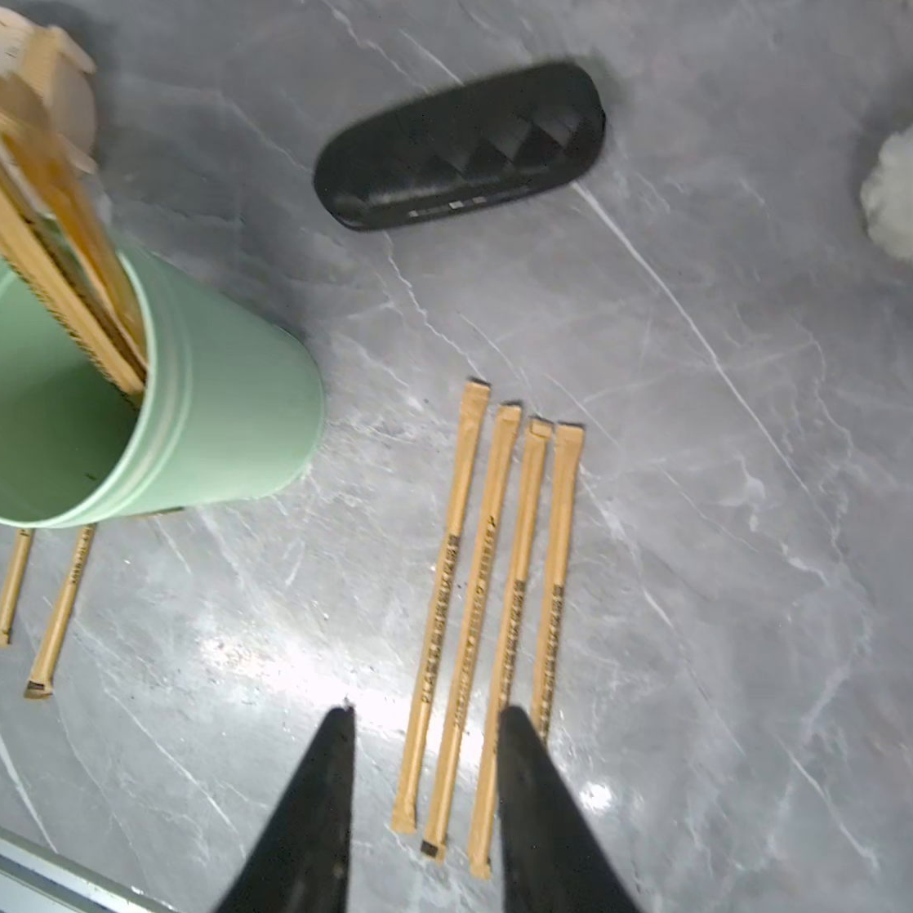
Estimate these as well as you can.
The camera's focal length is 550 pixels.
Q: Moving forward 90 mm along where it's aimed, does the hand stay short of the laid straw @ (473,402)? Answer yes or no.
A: Yes.
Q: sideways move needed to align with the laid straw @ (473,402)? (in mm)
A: 36 mm to the right, roughly.
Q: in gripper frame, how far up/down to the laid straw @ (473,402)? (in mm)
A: Move the gripper 43 mm down.
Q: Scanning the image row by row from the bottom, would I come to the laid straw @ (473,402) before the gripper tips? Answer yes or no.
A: No.
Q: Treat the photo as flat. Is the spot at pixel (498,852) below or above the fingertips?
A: In the photo, the spot at pixel (498,852) is below the fingertips.
